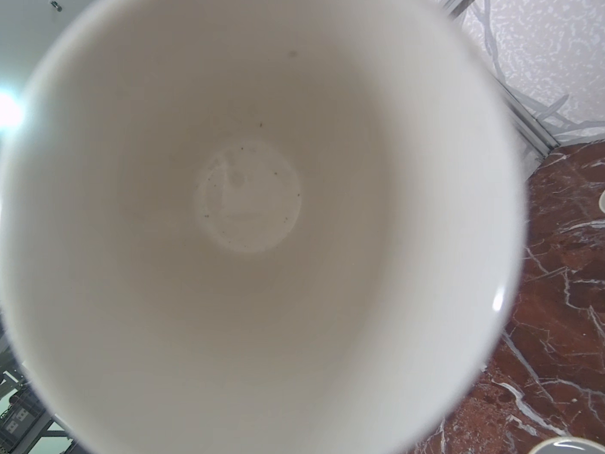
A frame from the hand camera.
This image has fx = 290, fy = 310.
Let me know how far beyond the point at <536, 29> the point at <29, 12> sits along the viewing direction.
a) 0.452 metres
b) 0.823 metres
b)
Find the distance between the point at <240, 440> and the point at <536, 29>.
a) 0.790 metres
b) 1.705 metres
a)
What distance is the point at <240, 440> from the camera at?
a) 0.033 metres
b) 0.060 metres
b)
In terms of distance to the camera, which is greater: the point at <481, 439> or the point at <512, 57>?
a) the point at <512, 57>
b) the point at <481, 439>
a)
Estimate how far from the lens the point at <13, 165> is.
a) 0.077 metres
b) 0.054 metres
b)
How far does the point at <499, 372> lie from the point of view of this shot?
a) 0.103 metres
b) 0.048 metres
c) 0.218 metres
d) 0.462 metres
d)
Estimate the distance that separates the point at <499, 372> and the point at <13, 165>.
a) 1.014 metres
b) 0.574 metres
b)
